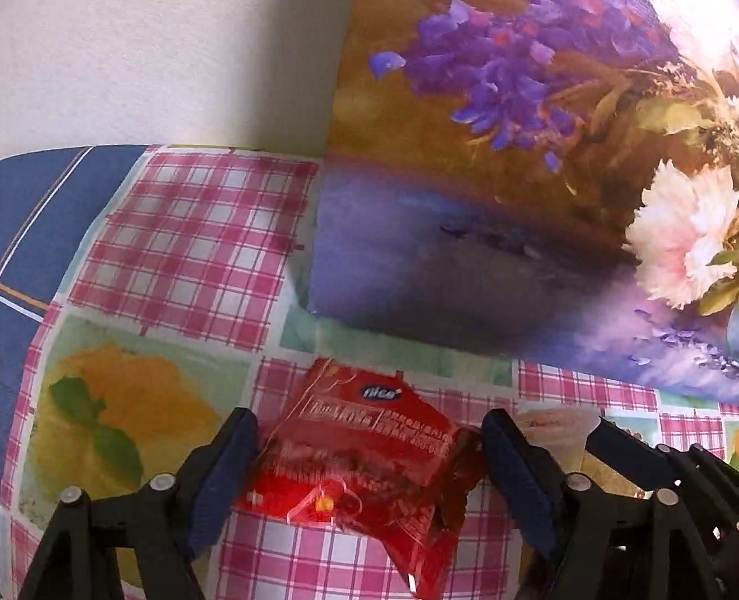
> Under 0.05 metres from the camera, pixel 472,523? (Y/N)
N
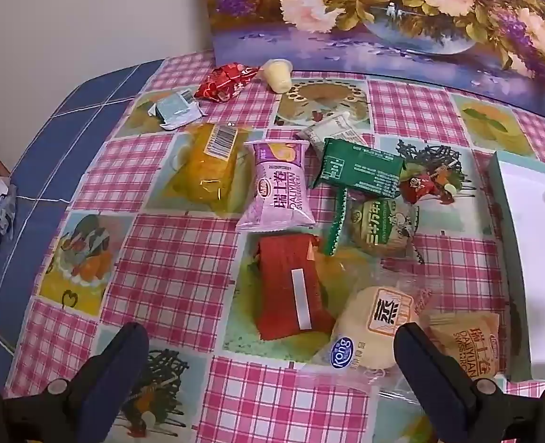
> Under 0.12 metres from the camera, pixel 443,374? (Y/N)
Y
